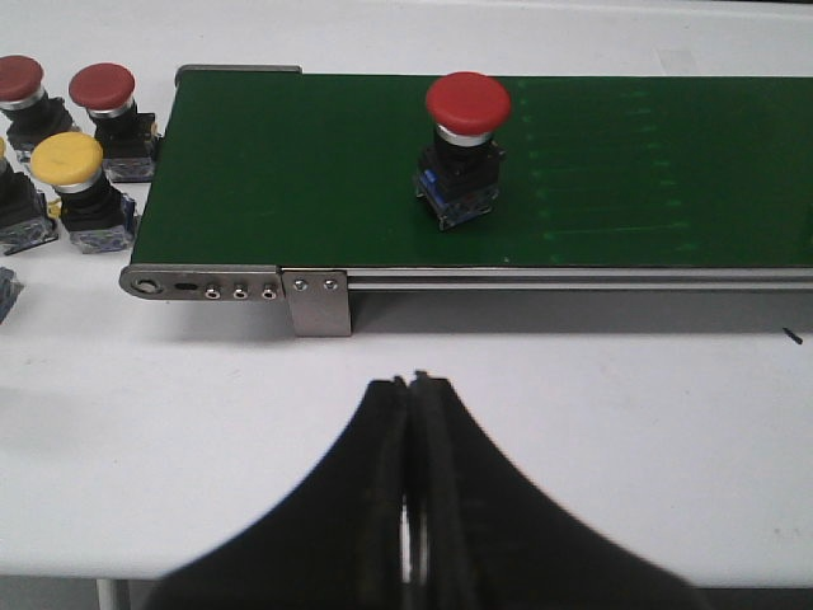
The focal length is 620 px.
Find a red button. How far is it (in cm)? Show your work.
Pixel: (466, 102)
Edge pixels: (427, 103), (510, 103)
Span in pixels = 510 - 427 = 83 px
True span ~ 3.7 cm
Distance from the camera = focal length * true span / span in pixels = 620 * 3.7 / 83 = 27.6 cm
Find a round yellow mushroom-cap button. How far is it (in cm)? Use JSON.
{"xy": [66, 159], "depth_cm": 34.5}
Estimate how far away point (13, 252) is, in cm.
39.8
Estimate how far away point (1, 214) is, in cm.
37.4
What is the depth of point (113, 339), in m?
0.370
